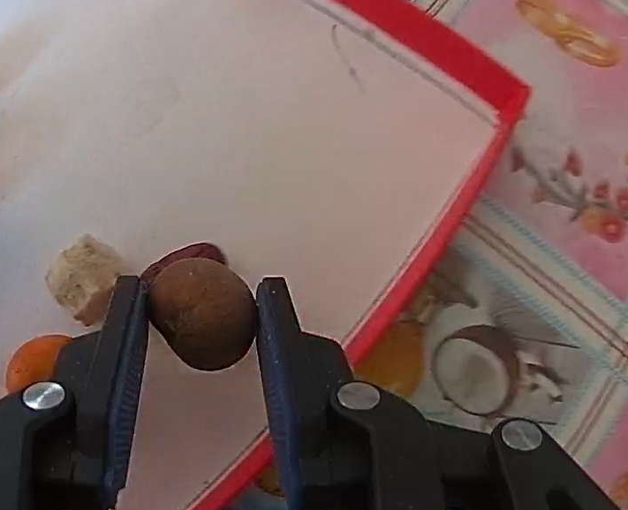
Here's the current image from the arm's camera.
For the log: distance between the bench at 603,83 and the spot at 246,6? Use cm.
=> around 16.1 cm
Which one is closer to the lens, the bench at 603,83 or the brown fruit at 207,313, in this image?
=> the brown fruit
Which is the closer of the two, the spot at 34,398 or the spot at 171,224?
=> the spot at 34,398
